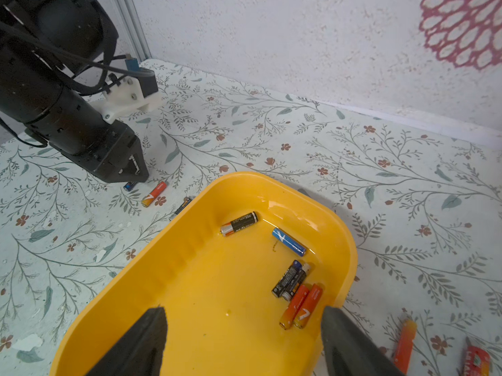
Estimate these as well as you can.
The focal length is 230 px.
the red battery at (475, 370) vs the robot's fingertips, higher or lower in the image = lower
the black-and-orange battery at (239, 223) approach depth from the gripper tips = 17.9cm
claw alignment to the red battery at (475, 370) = 19.1cm to the right and 11.7cm down
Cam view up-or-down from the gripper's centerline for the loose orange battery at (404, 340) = down
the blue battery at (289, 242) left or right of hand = right
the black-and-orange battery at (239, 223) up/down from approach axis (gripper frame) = 7.1cm down
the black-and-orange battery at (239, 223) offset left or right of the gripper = 0.7cm to the left
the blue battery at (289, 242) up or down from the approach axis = down
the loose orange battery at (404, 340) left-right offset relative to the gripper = 14.5cm to the right
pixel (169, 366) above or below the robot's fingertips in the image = below
